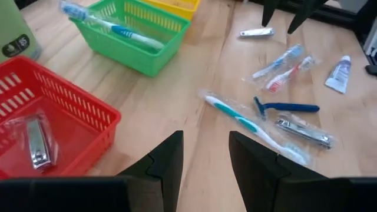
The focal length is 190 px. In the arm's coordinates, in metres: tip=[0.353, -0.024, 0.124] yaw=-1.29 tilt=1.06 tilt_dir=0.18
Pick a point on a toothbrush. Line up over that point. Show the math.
Toothbrush: pixel (111, 27)
Going straight down, the gripper lands at: (180, 201)
Offset right in the picture ~ -0.122 m
Offset up in the picture ~ 0.232 m
Picture right, in the arm's axes = (cos(yaw), sin(yaw)) = (cos(-1.29), sin(-1.29)) = (0.277, -0.961)
Picture up, in the arm's axes = (-sin(yaw), cos(yaw)) = (0.961, 0.277)
Move = offset right * picture right + offset up * picture up = -0.122 * (0.277, -0.961) + 0.232 * (0.961, 0.277) = (0.189, 0.182) m
New position = tip + move = (0.353, -0.024) + (0.189, 0.182) = (0.542, 0.158) m
Length of the move = sqrt(0.189**2 + 0.182**2) = 0.262 m
Lined up before moving (within 0.02 m)? 0.262 >= 0.02, so no
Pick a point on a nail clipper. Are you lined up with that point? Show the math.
Nail clipper: pixel (35, 142)
Going straight down, the gripper lands at: (180, 201)
Offset right in the picture ~ -0.164 m
Offset up in the picture ~ 0.049 m
Picture right, in the arm's axes = (cos(yaw), sin(yaw)) = (cos(-1.29), sin(-1.29)) = (0.277, -0.961)
Picture up, in the arm's axes = (-sin(yaw), cos(yaw)) = (0.961, 0.277)
Move = offset right * picture right + offset up * picture up = -0.164 * (0.277, -0.961) + 0.049 * (0.961, 0.277) = (0.002, 0.171) m
New position = tip + move = (0.353, -0.024) + (0.002, 0.171) = (0.355, 0.147) m
Length of the move = sqrt(0.002**2 + 0.171**2) = 0.171 m
Lined up (within 0.02 m)? 0.171 >= 0.02, so no
